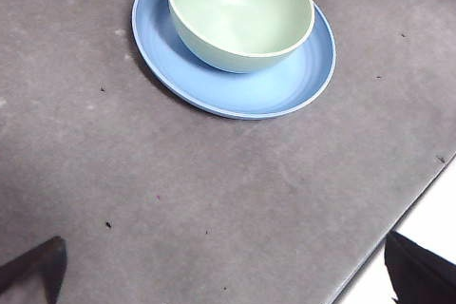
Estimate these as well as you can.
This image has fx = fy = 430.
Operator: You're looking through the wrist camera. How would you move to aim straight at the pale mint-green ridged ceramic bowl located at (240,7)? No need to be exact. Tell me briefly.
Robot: Just 13 mm right and 46 mm up.
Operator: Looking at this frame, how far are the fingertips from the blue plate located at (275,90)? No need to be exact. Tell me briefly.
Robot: 307 mm from the fingertips.
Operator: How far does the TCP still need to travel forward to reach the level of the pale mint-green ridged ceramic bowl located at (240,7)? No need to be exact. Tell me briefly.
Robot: Around 371 mm to go.
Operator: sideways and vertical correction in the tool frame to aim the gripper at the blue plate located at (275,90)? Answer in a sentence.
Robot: It's 46 mm right and 27 mm down in the gripper's frame.
